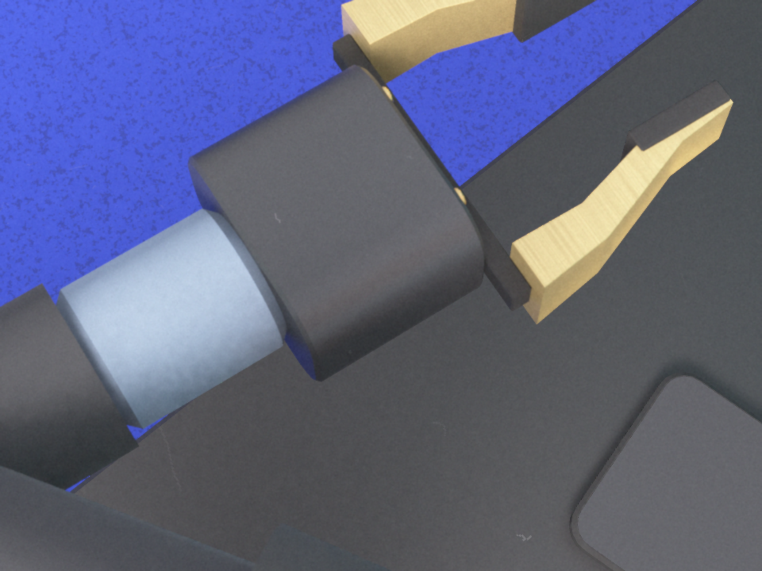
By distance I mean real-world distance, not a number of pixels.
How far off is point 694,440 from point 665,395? 1.9 cm
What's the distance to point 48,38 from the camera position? 142.6 cm
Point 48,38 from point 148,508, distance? 92.7 cm
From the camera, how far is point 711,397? 58.6 cm
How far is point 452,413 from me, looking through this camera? 58.8 cm
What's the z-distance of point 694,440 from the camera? 58.1 cm
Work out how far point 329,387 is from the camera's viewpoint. 58.8 cm
